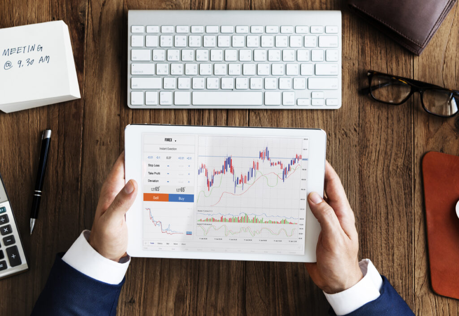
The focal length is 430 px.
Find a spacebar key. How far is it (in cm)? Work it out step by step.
Position in the image: (227, 98)
Opposite edges: (193, 98), (262, 98)
Span in the image = 262 - 193 = 69 px
Physical span ≈ 9.0 cm
Distance from the camera = focal length · physical span / span in the image = 430 · 9.0 / 69 = 56.1 cm
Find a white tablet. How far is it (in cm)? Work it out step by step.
Position in the image: (223, 192)
Opposite edges: (126, 178), (322, 192)
Span in the image = √((322 - 126)² + (192 - 178)²) = 196 px
Physical span ≈ 23.5 cm
Distance from the camera = focal length · physical span / span in the image = 430 · 23.5 / 196 = 51.6 cm
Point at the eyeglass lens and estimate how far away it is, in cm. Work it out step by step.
Position in the image: (389, 89)
Opposite edges: (370, 85), (409, 93)
Span in the image = √((409 - 370)² + (93 - 85)²) = 40 px
Physical span ≈ 5.3 cm
Distance from the camera = focal length · physical span / span in the image = 430 · 5.3 / 40 = 57.0 cm
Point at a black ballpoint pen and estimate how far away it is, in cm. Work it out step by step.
Position in the image: (39, 177)
Opposite edges: (30, 234), (48, 129)
Span in the image = √((48 - 30)² + (234 - 129)²) = 107 px
Physical span ≈ 14.1 cm
Distance from the camera = focal length · physical span / span in the image = 430 · 14.1 / 107 = 56.7 cm
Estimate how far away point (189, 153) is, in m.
0.51
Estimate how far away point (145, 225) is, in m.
0.52
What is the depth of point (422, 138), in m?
0.58
